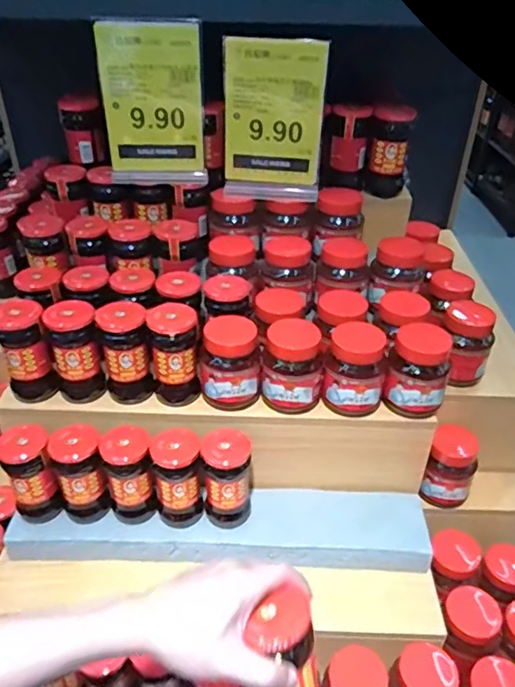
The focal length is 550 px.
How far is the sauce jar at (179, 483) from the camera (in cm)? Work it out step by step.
Edge pixels: (174, 428), (178, 527)
Physical size ≈ 14.1 cm
Size in the image = √((178 − 174)² + (527 − 428)²) = 99 px
Distance = focal length × physical size / size in the image = 550 × 14.1 / 99 = 78.3 cm
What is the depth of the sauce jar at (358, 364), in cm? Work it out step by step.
Edge pixels: (360, 321), (349, 417)
Physical size ≈ 13.3 cm
Size in the image = √((360 − 349)² + (417 − 321)²) = 97 px
Distance = focal length × physical size / size in the image = 550 × 13.3 / 97 = 75.4 cm
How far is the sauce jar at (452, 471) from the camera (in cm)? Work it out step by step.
Edge pixels: (461, 426), (439, 507)
Physical size ≈ 13.3 cm
Size in the image = √((461 − 439)² + (507 − 426)²) = 84 px
Distance = focal length × physical size / size in the image = 550 × 13.3 / 84 = 87.1 cm
